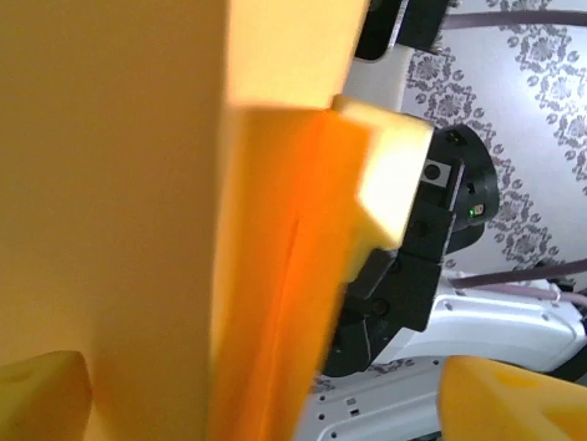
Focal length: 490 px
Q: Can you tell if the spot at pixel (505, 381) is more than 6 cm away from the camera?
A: Yes.
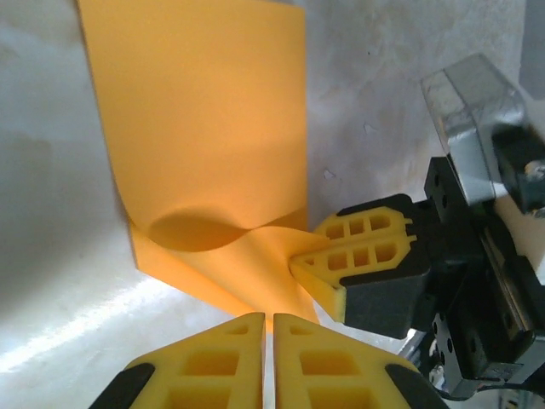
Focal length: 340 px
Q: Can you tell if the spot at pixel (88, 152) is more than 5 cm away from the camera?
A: Yes.
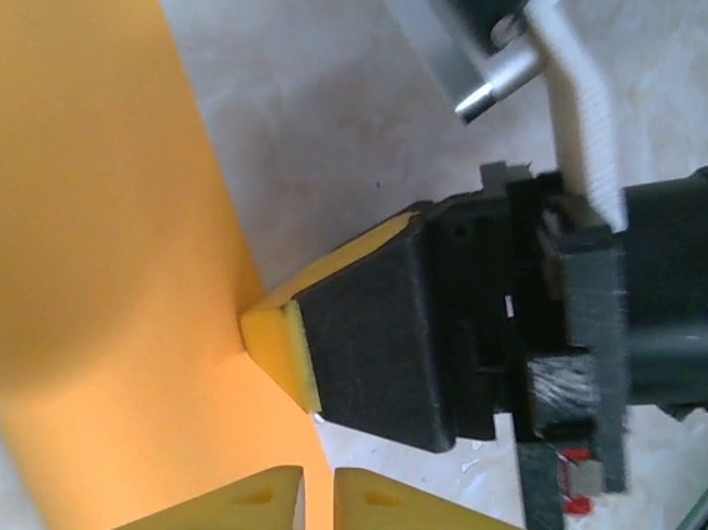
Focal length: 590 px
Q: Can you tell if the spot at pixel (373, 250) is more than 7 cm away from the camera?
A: Yes.
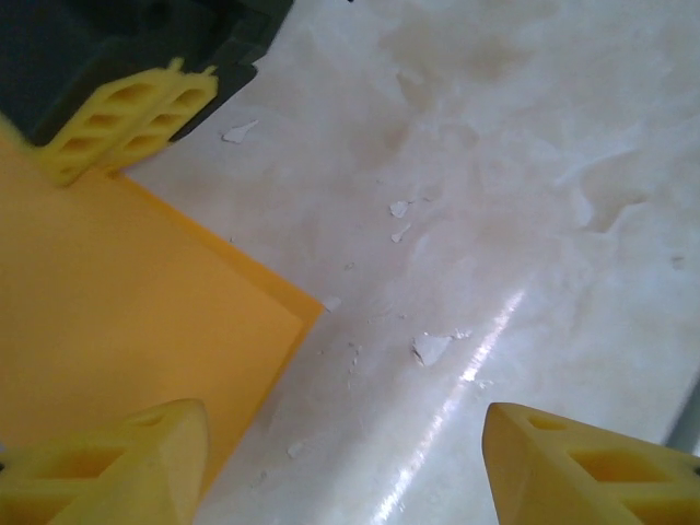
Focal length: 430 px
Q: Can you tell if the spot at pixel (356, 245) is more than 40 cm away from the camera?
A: No.
